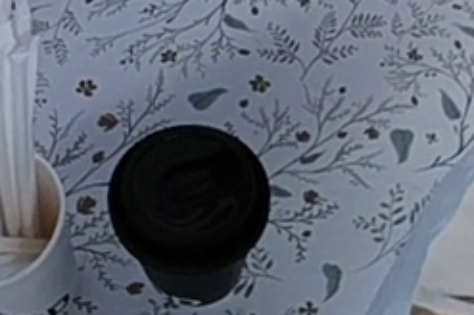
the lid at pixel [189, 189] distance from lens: 34 cm.
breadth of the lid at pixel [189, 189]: 9 cm.
